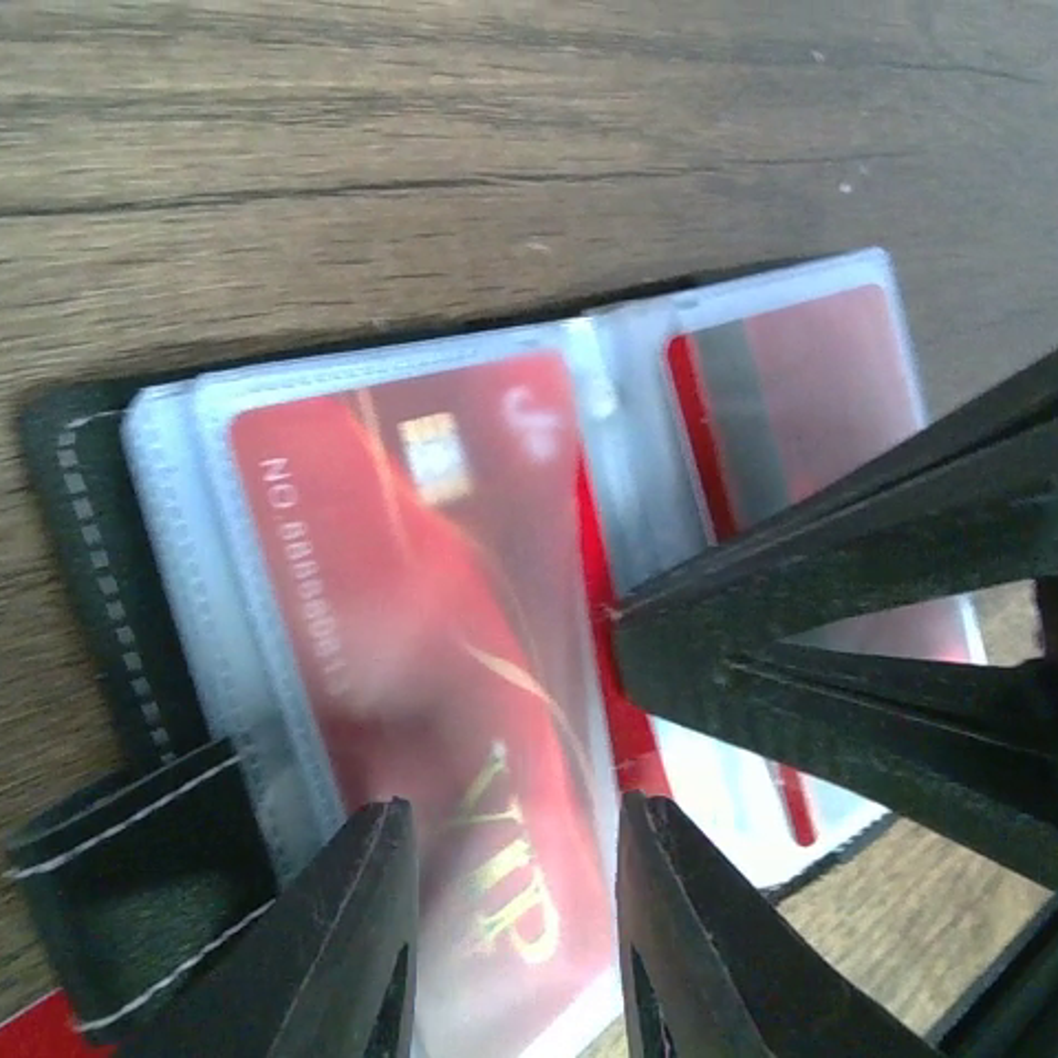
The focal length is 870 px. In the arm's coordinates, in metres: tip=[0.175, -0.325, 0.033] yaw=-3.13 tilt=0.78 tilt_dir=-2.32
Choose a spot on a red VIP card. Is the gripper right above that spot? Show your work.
Red VIP card: pixel (413, 512)
Where the gripper would land: (462, 829)
Offset right in the image ≈ -0.008 m
Offset up in the image ≈ 0.039 m
Image right, in the arm's axes = (cos(yaw), sin(yaw)) = (cos(-3.13), sin(-3.13)) = (-1.000, -0.012)
Image up, in the arm's axes = (-sin(yaw), cos(yaw)) = (0.012, -1.000)
Move = offset right · image right + offset up · image up = -0.008 · (-1.000, -0.012) + 0.039 · (0.012, -1.000) = (0.008, -0.039) m
New position = tip + move = (0.175, -0.325) + (0.008, -0.039) = (0.183, -0.364) m
Distance to move = √(0.008² + (-0.039)²) = 0.040 m
Lined up (within 0.02 m)? 0.040 ≥ 0.02, so no
